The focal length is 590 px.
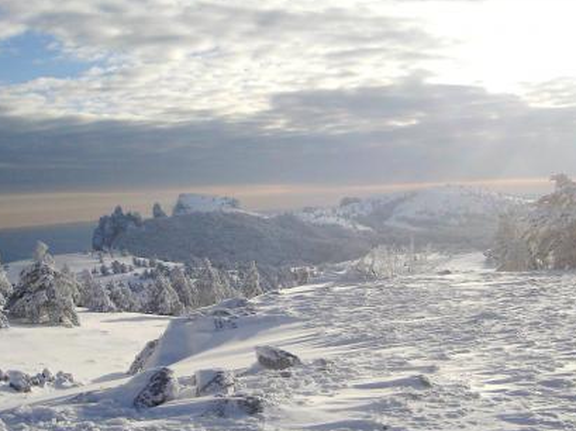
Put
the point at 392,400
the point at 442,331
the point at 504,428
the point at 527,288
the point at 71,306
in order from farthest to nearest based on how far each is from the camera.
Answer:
the point at 71,306 → the point at 527,288 → the point at 442,331 → the point at 392,400 → the point at 504,428

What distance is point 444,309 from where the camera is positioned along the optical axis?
60.6 feet

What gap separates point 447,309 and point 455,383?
29.2ft

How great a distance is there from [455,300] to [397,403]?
464 inches

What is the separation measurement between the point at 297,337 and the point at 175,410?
7513 millimetres

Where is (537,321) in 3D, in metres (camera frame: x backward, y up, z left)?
(-15.04, -2.68, -6.25)

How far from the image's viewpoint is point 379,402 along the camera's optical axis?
29.7 ft

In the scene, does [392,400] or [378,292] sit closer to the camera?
[392,400]

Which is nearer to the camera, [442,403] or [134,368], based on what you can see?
[442,403]

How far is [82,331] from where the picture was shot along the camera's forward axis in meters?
29.0

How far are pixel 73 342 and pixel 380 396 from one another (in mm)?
19216

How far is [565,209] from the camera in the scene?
30.6m

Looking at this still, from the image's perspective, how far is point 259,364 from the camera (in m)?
12.2

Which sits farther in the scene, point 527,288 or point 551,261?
point 551,261

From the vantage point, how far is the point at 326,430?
8115mm

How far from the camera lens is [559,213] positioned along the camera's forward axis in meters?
30.4

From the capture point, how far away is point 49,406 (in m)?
10.1

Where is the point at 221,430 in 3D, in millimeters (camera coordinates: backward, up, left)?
(-8386, -3050, 940)

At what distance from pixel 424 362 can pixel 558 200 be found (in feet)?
75.8

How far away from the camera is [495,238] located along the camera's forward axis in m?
64.6

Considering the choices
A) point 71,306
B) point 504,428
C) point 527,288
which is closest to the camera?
point 504,428

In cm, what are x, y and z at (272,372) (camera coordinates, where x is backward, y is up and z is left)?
(-1155, -307, 30)

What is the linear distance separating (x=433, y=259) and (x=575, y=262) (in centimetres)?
1932
